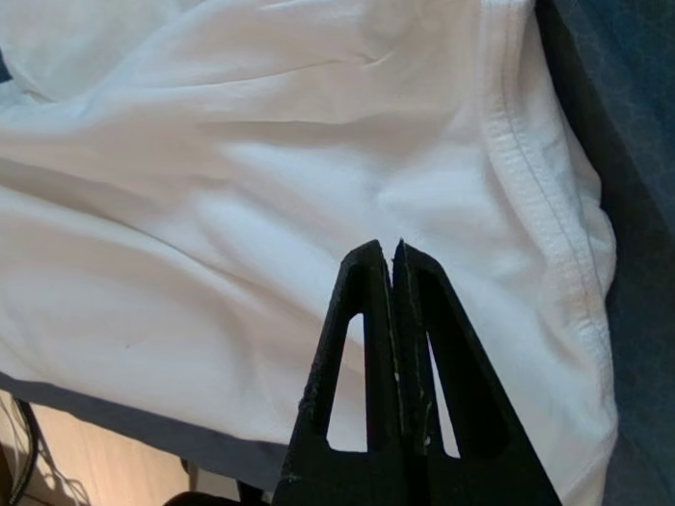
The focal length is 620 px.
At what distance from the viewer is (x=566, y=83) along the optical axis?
0.20 m

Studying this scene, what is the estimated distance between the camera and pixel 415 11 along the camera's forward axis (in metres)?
0.20

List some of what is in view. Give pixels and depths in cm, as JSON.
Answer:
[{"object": "garment", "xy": [148, 175], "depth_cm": 24.4}]

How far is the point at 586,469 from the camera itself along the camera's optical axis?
0.20 metres

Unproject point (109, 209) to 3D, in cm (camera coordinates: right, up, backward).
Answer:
(-9.8, 1.8, -26.6)

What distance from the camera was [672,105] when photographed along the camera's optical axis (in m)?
0.19

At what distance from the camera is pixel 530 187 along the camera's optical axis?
192 millimetres

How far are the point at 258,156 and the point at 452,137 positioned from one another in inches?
2.60

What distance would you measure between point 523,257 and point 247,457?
21.6 centimetres

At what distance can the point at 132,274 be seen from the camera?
27.3 cm

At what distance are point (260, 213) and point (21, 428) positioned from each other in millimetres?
1434

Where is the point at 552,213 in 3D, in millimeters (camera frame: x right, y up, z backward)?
(65, 12, -190)

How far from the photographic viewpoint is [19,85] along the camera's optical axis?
0.976 ft

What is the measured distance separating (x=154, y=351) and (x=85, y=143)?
0.10 meters

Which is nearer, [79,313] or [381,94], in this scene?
[381,94]

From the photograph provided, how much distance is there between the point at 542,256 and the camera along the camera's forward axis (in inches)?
7.72

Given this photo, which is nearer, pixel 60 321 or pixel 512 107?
pixel 512 107
